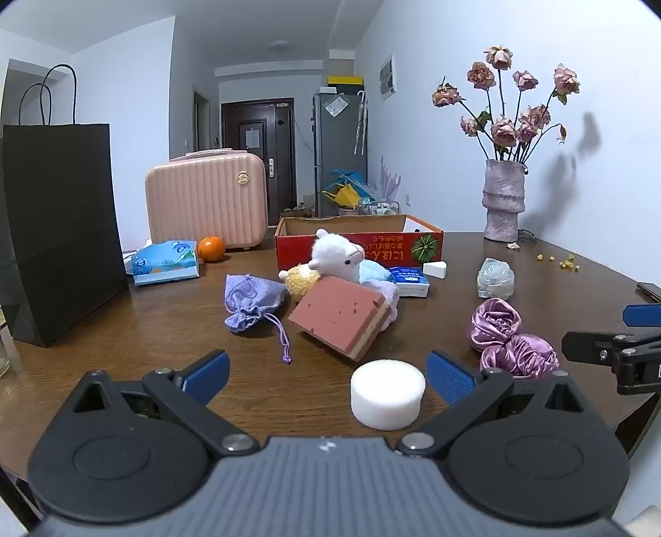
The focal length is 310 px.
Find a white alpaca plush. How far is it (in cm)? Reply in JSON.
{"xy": [336, 256], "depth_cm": 35.3}
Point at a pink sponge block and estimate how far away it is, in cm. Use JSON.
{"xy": [343, 314], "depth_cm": 31.4}
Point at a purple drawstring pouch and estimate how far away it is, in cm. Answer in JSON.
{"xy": [253, 299], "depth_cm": 39.3}
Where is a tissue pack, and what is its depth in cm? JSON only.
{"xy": [173, 260], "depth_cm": 52.8}
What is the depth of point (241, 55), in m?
3.437
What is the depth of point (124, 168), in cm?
238.1
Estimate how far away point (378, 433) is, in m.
0.214
